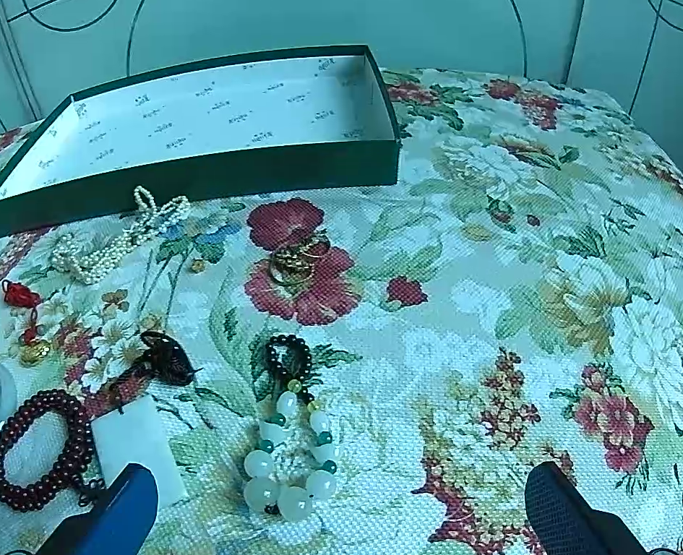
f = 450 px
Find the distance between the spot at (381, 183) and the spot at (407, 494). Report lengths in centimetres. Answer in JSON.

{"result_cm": 20.1}

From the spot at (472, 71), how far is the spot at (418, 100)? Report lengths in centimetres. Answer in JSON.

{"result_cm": 11.9}

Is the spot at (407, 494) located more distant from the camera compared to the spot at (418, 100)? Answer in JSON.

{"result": false}

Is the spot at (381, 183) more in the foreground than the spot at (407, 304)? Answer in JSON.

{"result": false}

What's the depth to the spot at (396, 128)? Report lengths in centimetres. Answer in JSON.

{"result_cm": 28.9}

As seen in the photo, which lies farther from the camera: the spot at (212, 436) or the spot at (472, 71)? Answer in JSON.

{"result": "spot at (472, 71)"}

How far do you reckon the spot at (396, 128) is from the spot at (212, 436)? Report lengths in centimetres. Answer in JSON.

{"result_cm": 22.2}

